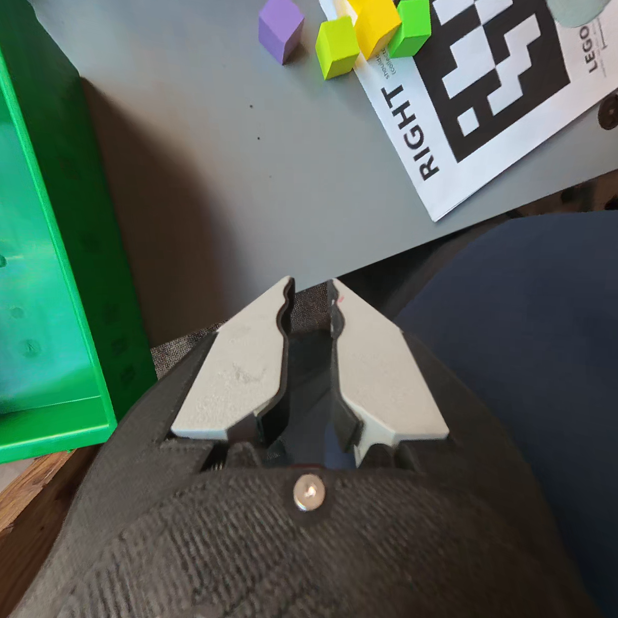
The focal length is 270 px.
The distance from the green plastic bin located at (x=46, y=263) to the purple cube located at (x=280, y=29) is 26.5 cm.
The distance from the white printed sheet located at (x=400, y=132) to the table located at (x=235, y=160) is 16.1 cm.
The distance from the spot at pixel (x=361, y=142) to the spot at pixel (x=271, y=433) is 27.0 cm.
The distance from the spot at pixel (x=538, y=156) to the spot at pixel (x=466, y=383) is 29.4 cm.
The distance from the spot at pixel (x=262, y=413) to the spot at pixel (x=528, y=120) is 39.3 cm.
